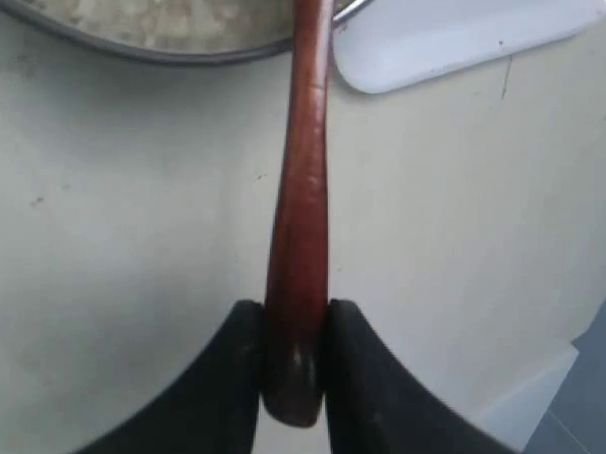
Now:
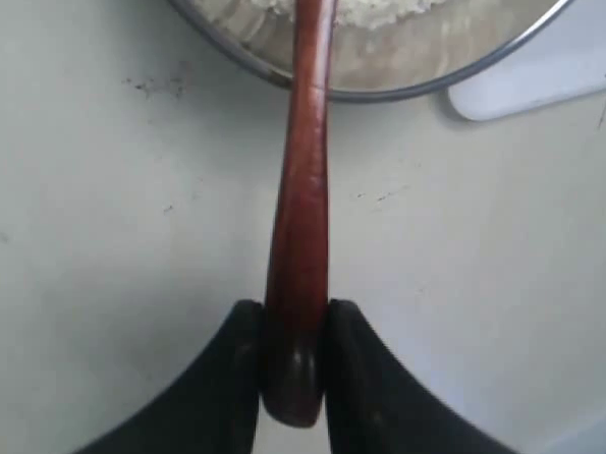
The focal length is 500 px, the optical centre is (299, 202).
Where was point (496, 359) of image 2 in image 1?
[429, 332]
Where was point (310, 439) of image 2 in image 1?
hidden
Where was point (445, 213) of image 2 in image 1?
[356, 190]
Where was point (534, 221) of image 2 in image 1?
[449, 193]
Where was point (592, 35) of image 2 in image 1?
[484, 1]
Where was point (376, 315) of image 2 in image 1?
hidden
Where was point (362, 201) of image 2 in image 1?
[264, 182]
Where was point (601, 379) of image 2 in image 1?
[536, 343]
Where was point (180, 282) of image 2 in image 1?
[68, 281]
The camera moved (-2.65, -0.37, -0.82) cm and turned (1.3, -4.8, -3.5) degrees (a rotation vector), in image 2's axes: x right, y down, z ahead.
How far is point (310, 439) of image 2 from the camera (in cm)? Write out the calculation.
In image 1: hidden, so can't triangulate
Estimated depth ≈ 37.2 cm
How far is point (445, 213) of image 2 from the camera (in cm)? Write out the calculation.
In image 1: (356, 190)
Lens distortion: small
Corrected for the turn = (356, 190) rotated by (-1.3, 4.8, 3.5) degrees = (399, 206)
Parallax in x = 399 - 445 = -46 px
Pixels from centre = 399 - 299 = 100 px
Depth = (focal length × move right - pixels from centre × move ahead) / parallax = (500 × (-2.65) - 100 × (-0.82)) / (-46) = (-1325 - (-82)) / (-46) = -1243 / (-46) = 27.0 cm
